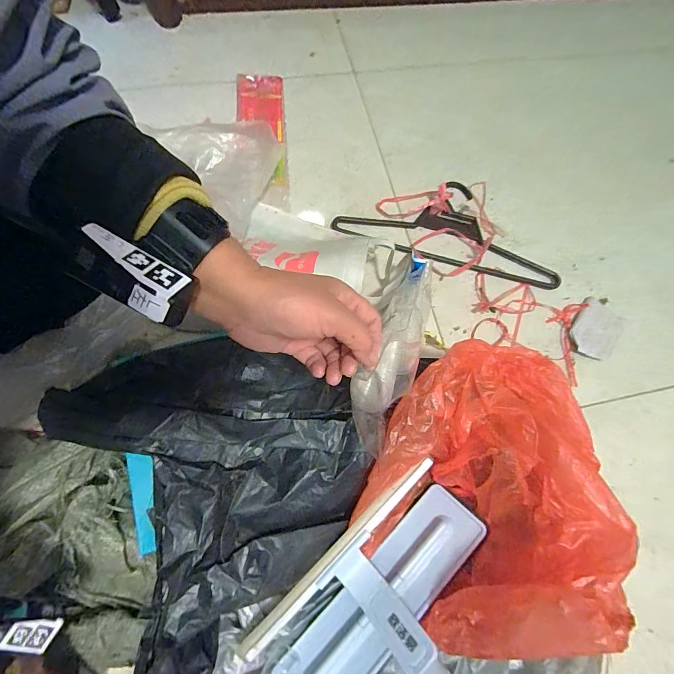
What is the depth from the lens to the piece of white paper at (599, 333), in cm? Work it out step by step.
Opposite edges: (604, 300), (580, 355)
True size parallel to the image plane ≈ 10.1 cm
Apparent size = √((604 - 580)² + (355 - 300)²) = 60 px
Focal length ≈ 370 px
Depth = focal length · true size / apparent size = 370 · 10.1 / 60 = 62.3 cm
